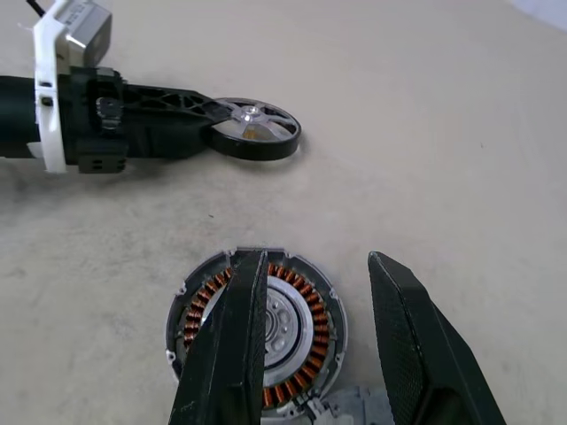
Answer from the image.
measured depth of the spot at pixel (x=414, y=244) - 24 centimetres
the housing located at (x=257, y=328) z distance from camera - 7 centimetres
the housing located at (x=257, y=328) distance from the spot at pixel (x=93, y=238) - 18 centimetres
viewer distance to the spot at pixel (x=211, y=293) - 18 centimetres
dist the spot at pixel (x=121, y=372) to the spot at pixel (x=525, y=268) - 26 centimetres
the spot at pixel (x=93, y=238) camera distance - 22 centimetres
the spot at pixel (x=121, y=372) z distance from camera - 17 centimetres
